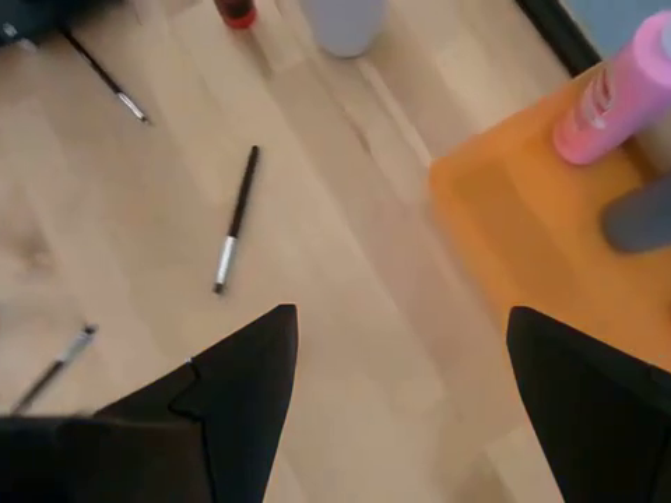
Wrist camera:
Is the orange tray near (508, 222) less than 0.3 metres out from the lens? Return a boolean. false
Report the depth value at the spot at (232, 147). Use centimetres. 41.3 centimetres
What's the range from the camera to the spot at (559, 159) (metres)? 0.381 metres
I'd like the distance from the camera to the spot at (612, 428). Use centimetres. 6.6 centimetres
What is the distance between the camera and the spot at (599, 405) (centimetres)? 7.0 centimetres
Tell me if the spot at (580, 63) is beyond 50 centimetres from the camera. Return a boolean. false
